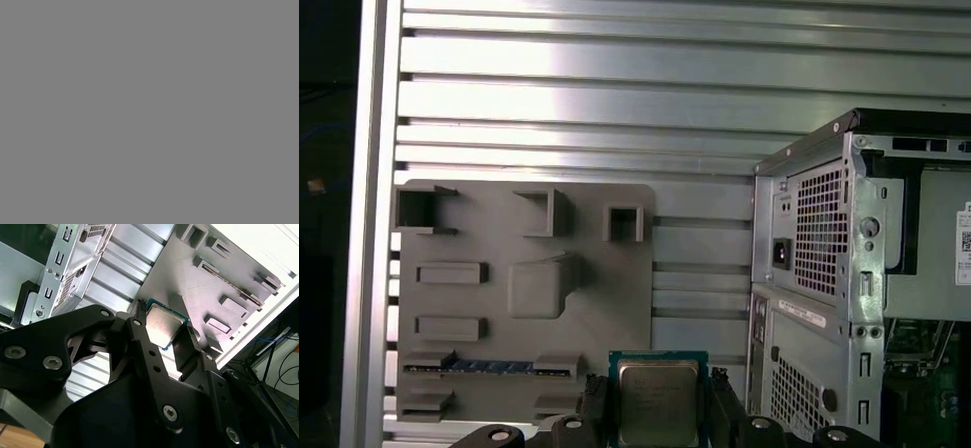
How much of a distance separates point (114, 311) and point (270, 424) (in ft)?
1.078

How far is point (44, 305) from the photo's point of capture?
0.185 m

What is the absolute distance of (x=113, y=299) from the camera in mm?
362

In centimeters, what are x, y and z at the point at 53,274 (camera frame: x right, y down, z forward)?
(-8.8, -5.6, 16.9)

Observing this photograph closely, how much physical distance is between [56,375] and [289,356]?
1665mm

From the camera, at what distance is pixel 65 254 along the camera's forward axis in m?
0.159

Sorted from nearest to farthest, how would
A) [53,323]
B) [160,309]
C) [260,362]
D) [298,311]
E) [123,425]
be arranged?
[123,425] → [53,323] → [160,309] → [298,311] → [260,362]

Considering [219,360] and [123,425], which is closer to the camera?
[123,425]

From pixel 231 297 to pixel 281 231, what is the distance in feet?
0.406

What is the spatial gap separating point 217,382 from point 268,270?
0.327 metres

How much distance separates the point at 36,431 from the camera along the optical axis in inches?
2.41

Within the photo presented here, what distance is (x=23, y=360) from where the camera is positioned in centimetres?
6.2

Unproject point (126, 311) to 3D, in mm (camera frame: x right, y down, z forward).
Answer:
(-45, -48, 375)

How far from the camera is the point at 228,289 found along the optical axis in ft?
1.127

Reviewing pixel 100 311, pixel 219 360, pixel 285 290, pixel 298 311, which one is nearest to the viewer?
pixel 100 311

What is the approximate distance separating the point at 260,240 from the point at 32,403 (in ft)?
1.230

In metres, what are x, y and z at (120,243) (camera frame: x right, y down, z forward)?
(-0.049, -0.155, 0.309)

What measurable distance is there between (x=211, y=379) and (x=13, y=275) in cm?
20.7

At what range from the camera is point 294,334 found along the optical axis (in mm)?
1215

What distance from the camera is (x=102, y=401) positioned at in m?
0.064

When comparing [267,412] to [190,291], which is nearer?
[267,412]

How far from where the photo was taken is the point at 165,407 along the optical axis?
0.066 metres

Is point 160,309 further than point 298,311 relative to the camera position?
No
